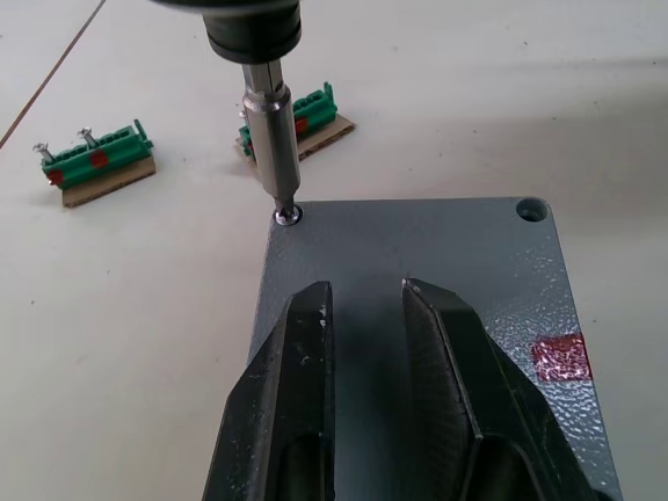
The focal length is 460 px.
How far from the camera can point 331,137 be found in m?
0.216

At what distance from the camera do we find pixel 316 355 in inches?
2.71

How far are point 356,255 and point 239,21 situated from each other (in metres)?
0.058

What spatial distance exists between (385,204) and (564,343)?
0.052 metres

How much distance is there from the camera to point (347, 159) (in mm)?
211

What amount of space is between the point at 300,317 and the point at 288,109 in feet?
0.137

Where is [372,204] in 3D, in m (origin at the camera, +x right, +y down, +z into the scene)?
(0.010, -0.012, 0.119)

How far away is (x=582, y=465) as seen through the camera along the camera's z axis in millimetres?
84

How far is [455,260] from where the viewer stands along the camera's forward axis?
0.355 feet

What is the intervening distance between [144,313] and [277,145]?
0.362 feet

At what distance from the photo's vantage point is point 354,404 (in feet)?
0.297

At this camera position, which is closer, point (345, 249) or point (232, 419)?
point (232, 419)

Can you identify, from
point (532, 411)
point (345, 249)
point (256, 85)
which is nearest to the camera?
point (532, 411)

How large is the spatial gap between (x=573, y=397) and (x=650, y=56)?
22.1 cm

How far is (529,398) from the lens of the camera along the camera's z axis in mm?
65

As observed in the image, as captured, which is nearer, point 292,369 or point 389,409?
point 292,369

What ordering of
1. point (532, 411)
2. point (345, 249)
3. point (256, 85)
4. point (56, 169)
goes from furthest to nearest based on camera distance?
point (56, 169)
point (345, 249)
point (256, 85)
point (532, 411)

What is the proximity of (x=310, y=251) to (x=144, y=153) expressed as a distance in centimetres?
14.3

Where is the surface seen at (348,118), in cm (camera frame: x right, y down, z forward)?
(0.7, -6.5, 22.7)

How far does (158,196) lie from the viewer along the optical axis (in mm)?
211

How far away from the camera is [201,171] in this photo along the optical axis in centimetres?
21.8

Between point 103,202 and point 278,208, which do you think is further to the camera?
point 103,202

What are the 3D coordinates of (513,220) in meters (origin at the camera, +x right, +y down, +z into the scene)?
(0.044, -0.007, 0.113)
